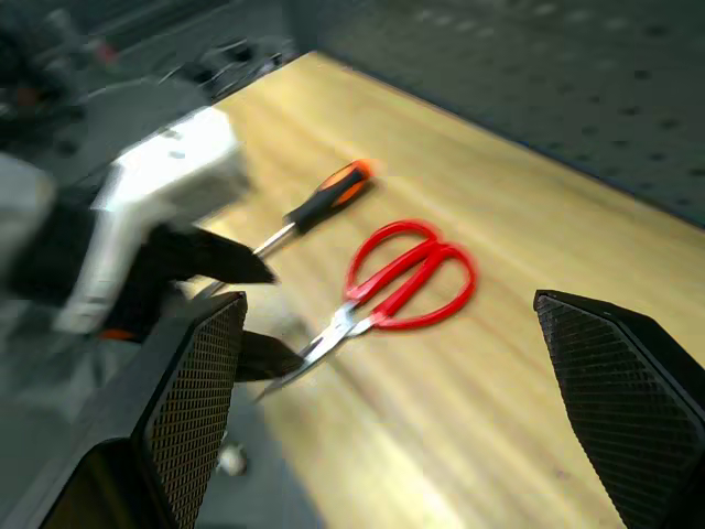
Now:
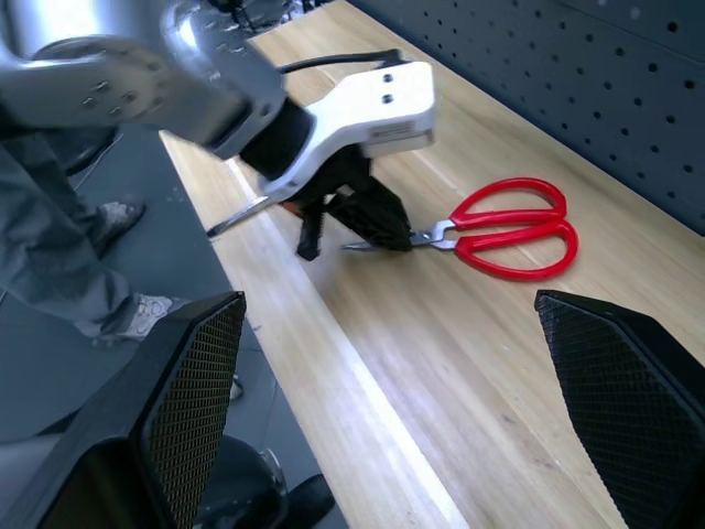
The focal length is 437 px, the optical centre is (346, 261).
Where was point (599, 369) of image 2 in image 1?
on the gripper
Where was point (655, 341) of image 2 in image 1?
on the gripper
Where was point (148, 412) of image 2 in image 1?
on the gripper
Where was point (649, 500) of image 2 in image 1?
on the gripper
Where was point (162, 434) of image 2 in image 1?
on the gripper
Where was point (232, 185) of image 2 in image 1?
hidden
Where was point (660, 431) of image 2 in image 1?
on the gripper
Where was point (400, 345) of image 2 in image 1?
[423, 400]
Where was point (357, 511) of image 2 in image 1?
out of view
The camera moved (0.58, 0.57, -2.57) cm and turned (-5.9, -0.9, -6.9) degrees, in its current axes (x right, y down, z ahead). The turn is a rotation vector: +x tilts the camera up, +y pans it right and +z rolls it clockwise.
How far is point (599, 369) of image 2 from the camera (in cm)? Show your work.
Same point in image 1: it moves with the camera, so can't triangulate
Depth by eye ≈ 7.9 cm
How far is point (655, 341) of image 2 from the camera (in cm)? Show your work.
Same point in image 1: it moves with the camera, so can't triangulate
Depth by eye ≈ 7.0 cm
